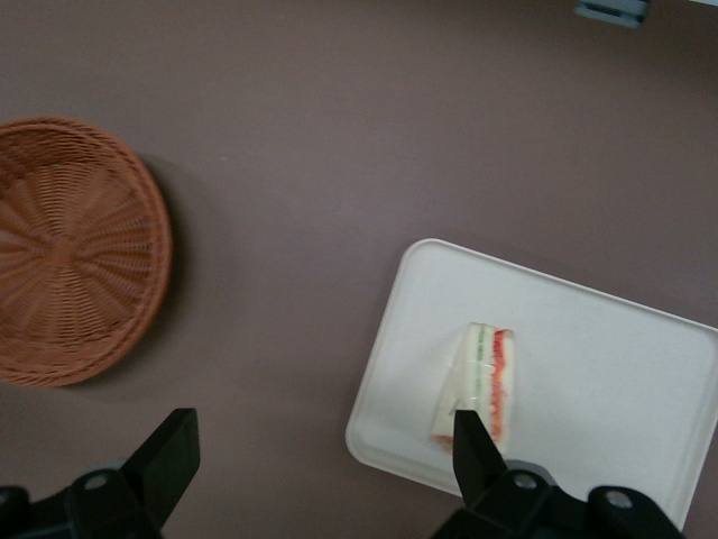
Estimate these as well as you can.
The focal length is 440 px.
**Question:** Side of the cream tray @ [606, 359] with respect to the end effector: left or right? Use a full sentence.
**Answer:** The lateral correction needed for the cream tray @ [606, 359] is to the right.

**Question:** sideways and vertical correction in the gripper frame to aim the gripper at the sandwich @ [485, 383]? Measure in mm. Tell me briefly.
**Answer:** Move 151 mm right and 120 mm down.

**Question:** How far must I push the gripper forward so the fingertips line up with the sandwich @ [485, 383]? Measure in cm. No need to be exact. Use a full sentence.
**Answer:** Along where the gripper points, the separation between its tips and the sandwich @ [485, 383] is 30 cm.

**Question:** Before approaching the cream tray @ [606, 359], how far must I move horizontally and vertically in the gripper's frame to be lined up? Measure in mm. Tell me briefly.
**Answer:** It's 286 mm right and 93 mm down.

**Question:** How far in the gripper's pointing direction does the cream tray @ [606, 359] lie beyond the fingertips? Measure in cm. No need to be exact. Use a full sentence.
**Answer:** The forward distance from the fingertips along the gripper's axis to the cream tray @ [606, 359] is 30 cm.

